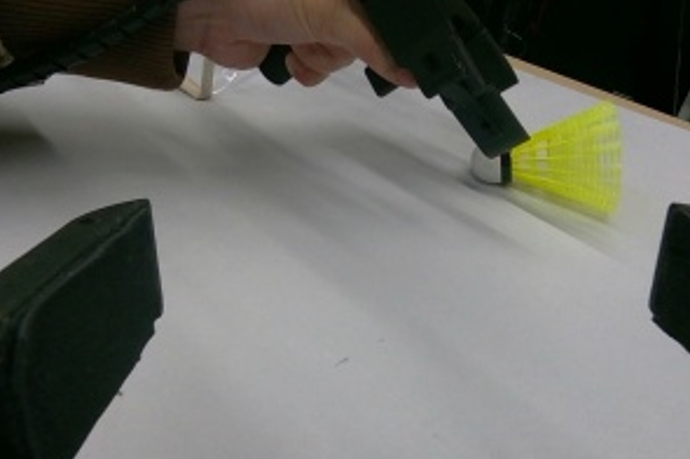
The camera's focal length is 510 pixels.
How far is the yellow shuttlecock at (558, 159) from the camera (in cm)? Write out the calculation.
True size ~ 7.9 cm
Opposite edges: (473, 159), (621, 159)
Apparent size = 621 - 473 = 148 px
Depth = focal length * true size / apparent size = 510 * 7.9 / 148 = 27.2 cm
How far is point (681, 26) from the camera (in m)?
1.60
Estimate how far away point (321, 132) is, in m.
0.34
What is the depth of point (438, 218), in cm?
27.4
